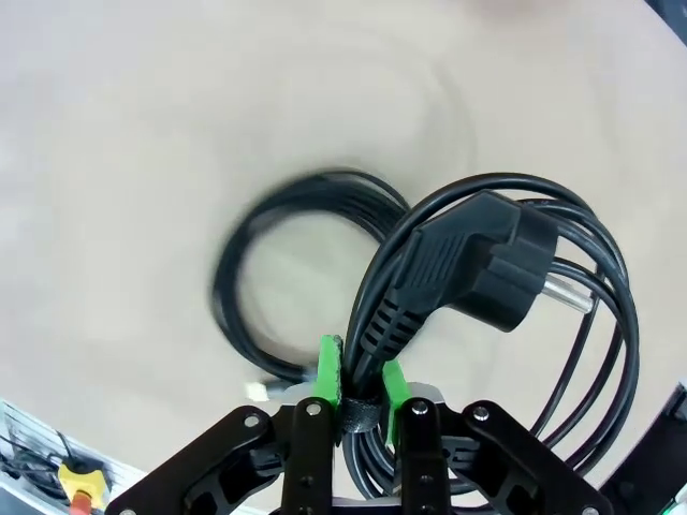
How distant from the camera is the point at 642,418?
0.350 metres

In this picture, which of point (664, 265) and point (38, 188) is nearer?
point (38, 188)

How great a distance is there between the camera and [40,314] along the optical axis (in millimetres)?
262

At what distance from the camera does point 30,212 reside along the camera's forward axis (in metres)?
0.234

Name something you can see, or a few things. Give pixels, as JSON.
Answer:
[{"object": "coiled black cable", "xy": [483, 259]}]

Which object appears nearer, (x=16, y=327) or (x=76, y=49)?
(x=76, y=49)

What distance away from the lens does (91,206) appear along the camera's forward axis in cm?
23.7

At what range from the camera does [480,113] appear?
0.232 m

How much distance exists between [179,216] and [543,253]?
220 millimetres

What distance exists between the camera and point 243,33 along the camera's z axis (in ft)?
0.683

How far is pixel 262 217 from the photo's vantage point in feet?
0.774

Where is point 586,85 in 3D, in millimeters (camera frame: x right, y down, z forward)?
(178, -133, 226)

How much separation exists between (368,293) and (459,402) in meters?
0.224

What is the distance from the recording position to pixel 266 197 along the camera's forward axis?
9.58 inches

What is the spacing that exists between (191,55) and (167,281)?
0.156m

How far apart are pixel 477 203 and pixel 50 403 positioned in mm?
412

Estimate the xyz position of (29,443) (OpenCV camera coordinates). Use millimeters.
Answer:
(-594, 334, 500)

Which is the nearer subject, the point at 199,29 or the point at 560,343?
the point at 199,29
